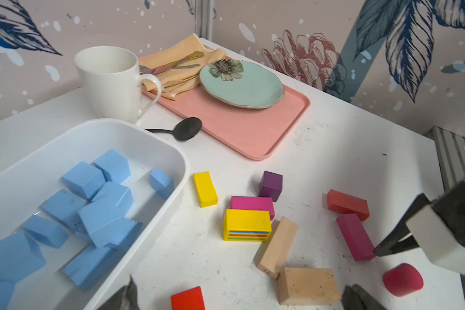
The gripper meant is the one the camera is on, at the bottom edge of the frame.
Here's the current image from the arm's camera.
1. Side offset from my fingertips to the red cube located at (187, 302)?
a: left: 4.9cm
b: right: 4.9cm
a: left: 4.9cm
2. What's the camera depth reading for the red cube located at (187, 302)?
a: 42.9cm
b: 20.9cm
b: 20.9cm
3. sideways move needed to align with the blue block located at (13, 257)?
a: left: 21.4cm
b: right: 21.4cm
a: left: 21.4cm
4. How far should you strafe to line up with the white tray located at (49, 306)?
a: right: 18.4cm
b: left: 18.4cm
b: left: 18.4cm
5. in my own camera frame should I move up or down so I'm pointing straight at the red cube located at (187, 302)
a: up
b: down
b: down
6. In the gripper's frame of reference, is the white tray up or down from the jaws' axis, and how much?
a: down: 11.8cm
b: up: 11.8cm
a: down: 11.8cm
